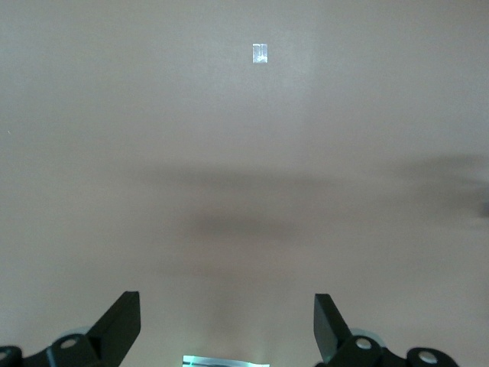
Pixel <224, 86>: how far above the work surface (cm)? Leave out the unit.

0.0

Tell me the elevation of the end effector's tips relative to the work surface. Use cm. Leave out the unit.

40.2

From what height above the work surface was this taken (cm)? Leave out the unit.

54.3

